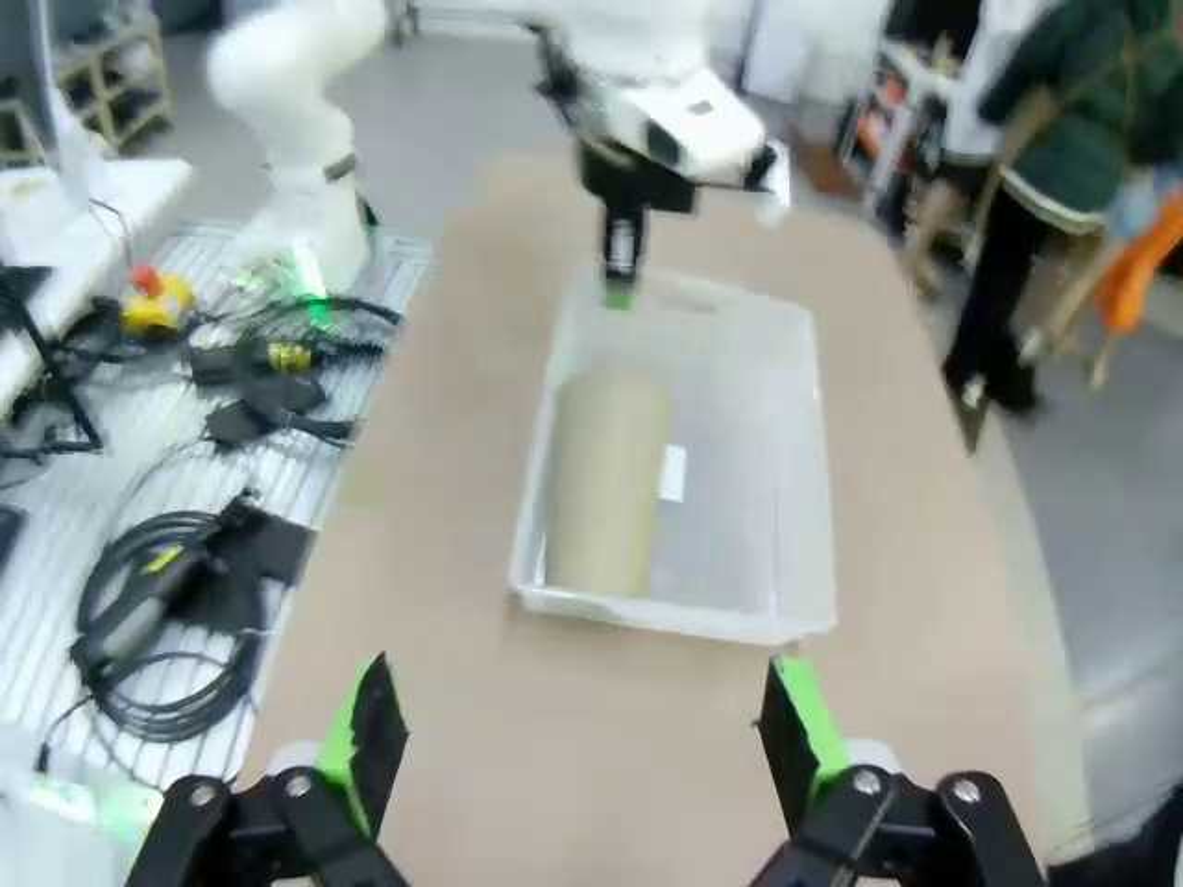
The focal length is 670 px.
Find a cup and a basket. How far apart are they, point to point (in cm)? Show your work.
Cup: at (610, 475), depth ≈ 44.1 cm
Basket: at (653, 607), depth ≈ 40.4 cm
Gap in the image plane ≈ 8.4 cm
Depth gap = 44.1 - 40.4 = 3.7 cm
Distance = √(gap in the image plane² + depth gap²) = √(8.4² + 3.7²) = 9.2 cm
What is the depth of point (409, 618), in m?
0.445
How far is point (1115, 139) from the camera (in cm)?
119.7
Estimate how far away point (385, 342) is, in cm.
77.6
